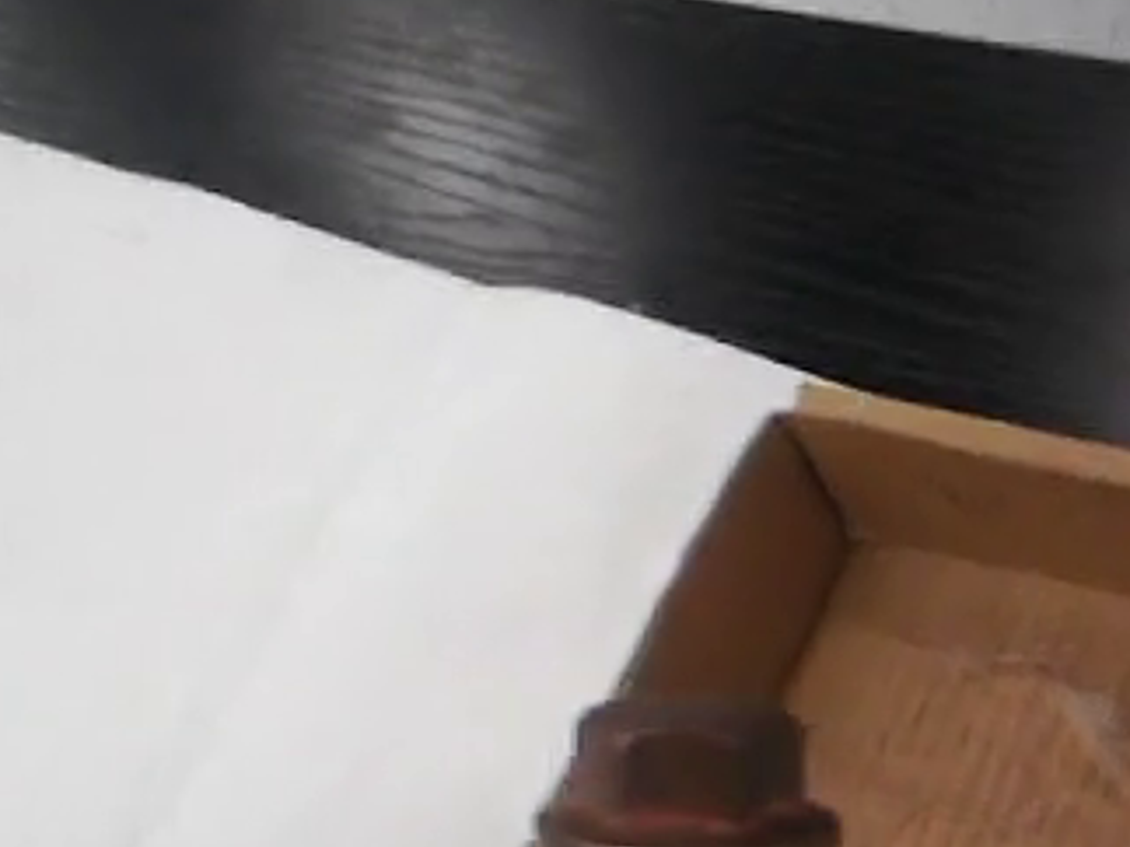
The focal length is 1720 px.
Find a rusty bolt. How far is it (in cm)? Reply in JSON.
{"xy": [669, 785], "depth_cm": 10.8}
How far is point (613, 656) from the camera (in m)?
0.32
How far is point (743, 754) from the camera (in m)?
0.11
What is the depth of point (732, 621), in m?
0.29
